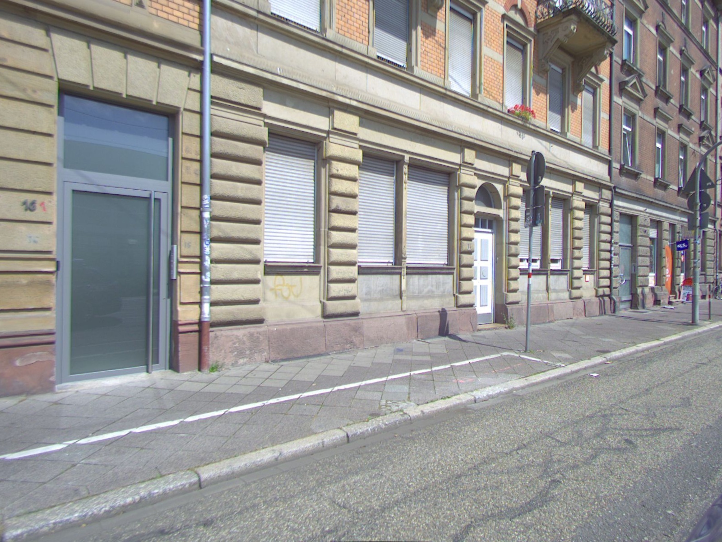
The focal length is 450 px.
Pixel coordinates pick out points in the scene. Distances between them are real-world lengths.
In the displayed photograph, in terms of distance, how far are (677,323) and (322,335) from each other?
396 inches

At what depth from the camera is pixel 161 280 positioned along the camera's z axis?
6.10 m

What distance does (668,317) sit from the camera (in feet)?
42.4

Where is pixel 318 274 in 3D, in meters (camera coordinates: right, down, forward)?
(-0.70, 0.06, 7.44)

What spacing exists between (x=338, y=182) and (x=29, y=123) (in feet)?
13.2

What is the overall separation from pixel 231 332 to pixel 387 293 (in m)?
3.11

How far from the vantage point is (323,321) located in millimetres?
7372

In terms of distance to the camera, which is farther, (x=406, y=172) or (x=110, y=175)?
(x=406, y=172)

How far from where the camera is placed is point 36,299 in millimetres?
5086

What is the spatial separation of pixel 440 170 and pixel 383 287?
2949 mm

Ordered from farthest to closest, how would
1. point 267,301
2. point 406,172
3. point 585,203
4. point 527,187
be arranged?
point 585,203
point 527,187
point 406,172
point 267,301

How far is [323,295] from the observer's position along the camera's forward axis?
7.48 m

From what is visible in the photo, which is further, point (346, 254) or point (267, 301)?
point (346, 254)

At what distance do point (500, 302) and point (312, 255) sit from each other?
17.8ft

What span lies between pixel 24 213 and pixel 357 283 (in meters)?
4.63

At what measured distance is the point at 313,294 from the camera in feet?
24.2

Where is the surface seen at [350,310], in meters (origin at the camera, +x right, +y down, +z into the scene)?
(-0.17, 0.65, 7.69)

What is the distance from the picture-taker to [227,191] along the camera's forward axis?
6299 millimetres

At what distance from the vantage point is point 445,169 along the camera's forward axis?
959 cm

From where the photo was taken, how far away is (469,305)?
9.75 m

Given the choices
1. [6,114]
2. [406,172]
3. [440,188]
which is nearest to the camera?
[6,114]

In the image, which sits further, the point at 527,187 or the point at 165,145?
the point at 527,187

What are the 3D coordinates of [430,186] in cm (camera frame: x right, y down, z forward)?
(146, -171, 934)
